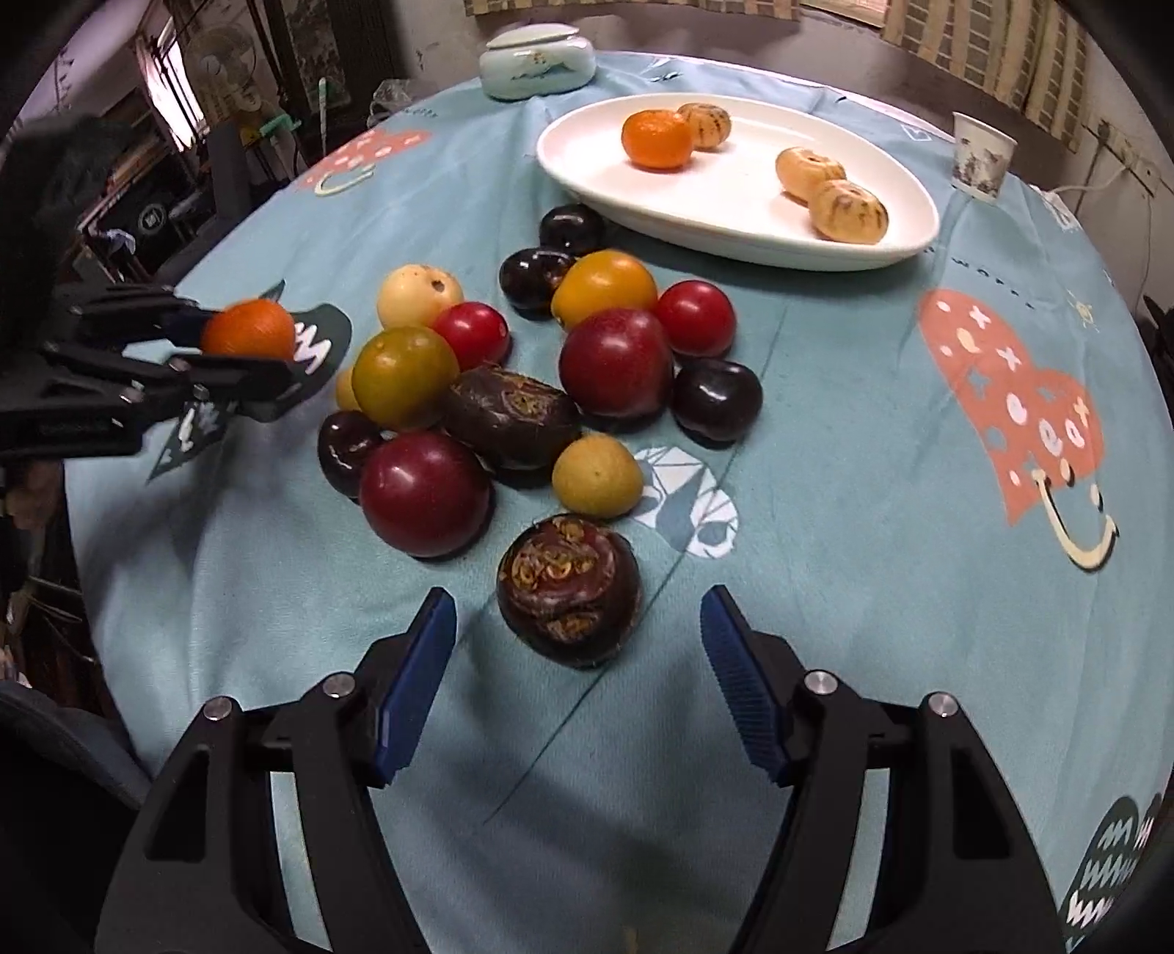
How much is the width of the dark passion fruit near 569,577? Tell me briefly.
Answer: 4.0 cm or so.
Depth check: which is nearer the camera, the white plate or the dark passion fruit near 569,577? Tell me briefly.
Answer: Looks like the dark passion fruit.
i need the depth for the pale fruit near 413,296
Tell me briefly.
Answer: Around 16.8 cm.
